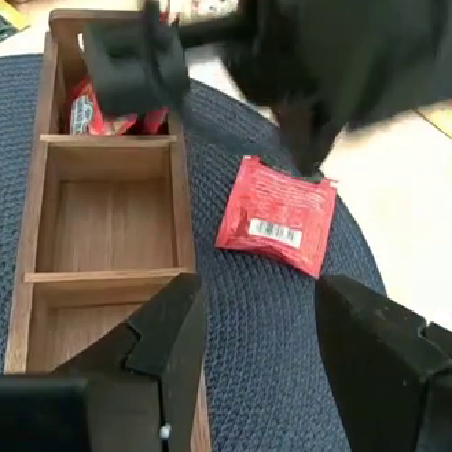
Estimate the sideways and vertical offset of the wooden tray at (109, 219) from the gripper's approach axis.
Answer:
Left by 7.1 centimeters / down by 3.8 centimeters
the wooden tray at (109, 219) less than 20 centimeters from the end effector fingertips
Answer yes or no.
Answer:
Yes
